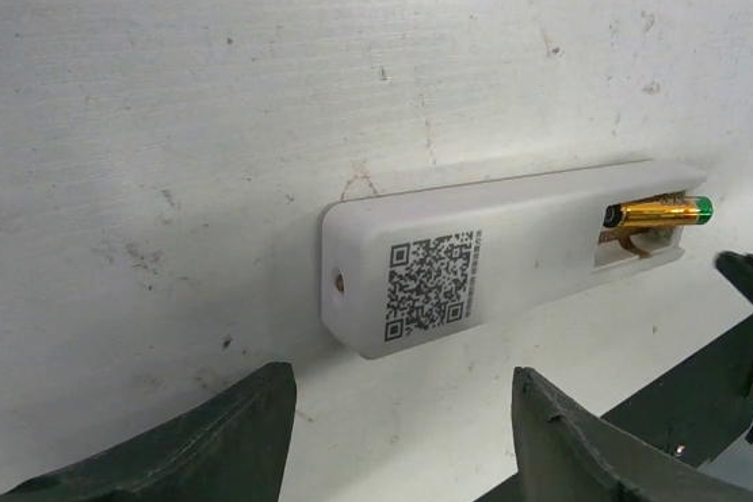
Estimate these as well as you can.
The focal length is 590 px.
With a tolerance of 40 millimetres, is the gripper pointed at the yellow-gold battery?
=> No.
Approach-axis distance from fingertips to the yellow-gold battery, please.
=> 65 millimetres.
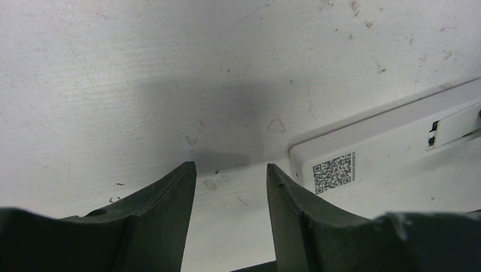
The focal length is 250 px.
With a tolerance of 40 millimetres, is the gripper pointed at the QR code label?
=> No.
